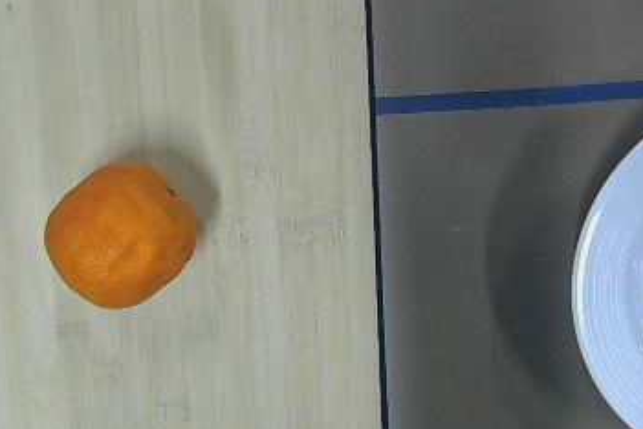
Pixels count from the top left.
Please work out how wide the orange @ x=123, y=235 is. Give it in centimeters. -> My estimate is 7 centimeters.
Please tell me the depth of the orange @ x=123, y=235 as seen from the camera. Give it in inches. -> 16 inches from the camera.
